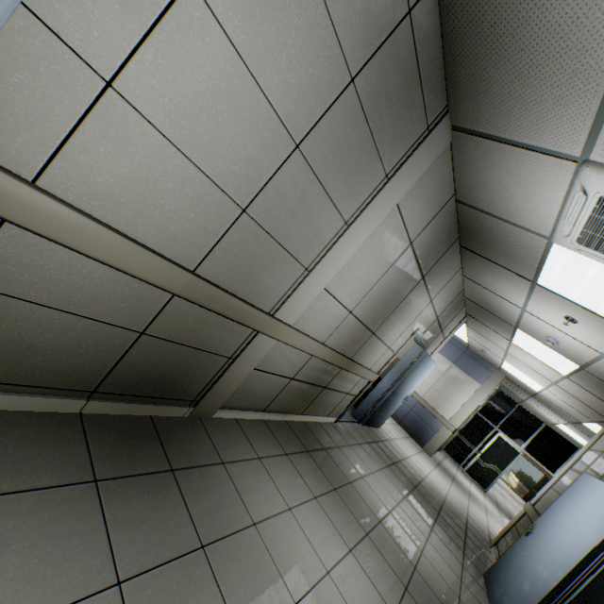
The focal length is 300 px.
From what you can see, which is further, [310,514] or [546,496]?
[546,496]

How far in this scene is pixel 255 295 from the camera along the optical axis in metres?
2.28

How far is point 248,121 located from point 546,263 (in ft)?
10.6

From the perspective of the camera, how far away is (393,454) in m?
6.29

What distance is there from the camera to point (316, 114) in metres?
1.73

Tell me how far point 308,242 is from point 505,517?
12.1m

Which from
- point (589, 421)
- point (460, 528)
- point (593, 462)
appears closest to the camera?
point (593, 462)

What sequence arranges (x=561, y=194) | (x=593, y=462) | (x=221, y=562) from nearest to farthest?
1. (x=221, y=562)
2. (x=561, y=194)
3. (x=593, y=462)

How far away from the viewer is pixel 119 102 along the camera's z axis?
3.89ft

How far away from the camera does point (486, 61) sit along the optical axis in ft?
6.11

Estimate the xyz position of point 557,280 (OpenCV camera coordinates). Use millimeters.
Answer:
(2718, -226, 3215)

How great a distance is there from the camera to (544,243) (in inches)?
113

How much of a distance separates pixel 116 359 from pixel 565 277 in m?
4.05

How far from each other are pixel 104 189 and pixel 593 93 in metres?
2.50

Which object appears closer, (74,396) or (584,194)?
(74,396)

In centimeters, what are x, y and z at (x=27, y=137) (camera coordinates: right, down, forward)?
(-99, -59, 109)

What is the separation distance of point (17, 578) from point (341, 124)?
2.61 meters

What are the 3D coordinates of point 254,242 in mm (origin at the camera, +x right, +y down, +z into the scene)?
(-313, -393, 1981)

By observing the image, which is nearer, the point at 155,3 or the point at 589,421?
the point at 155,3

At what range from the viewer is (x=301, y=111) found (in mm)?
1664

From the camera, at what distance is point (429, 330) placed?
18.9 feet

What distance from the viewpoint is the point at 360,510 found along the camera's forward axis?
3.38 m

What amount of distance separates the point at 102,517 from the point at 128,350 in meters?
0.86
